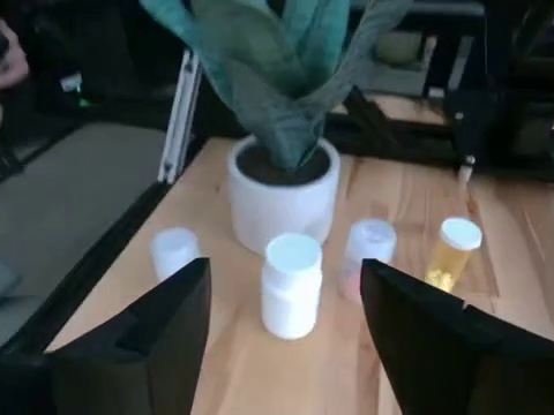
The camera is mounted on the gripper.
[request] Say which is nearer to the lens: the spot at (352, 112) or the spot at (31, 152).
[reply] The spot at (352, 112).
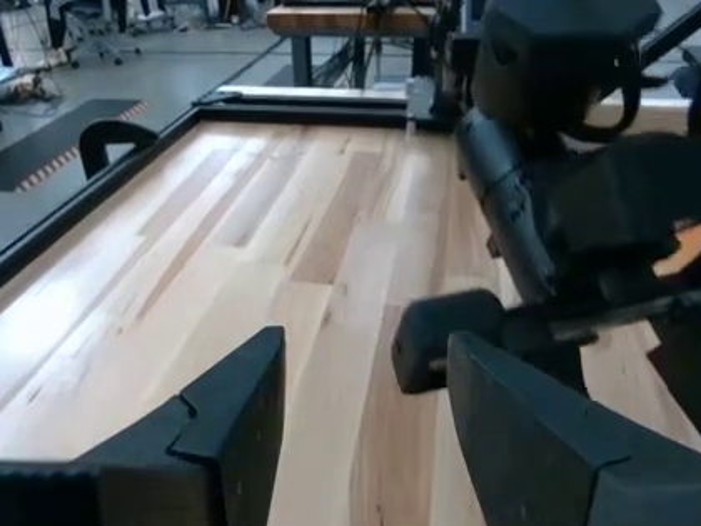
[request] Say which is nearer to the lens: the spot at (20, 64) or the spot at (681, 284).
[reply] The spot at (681, 284).
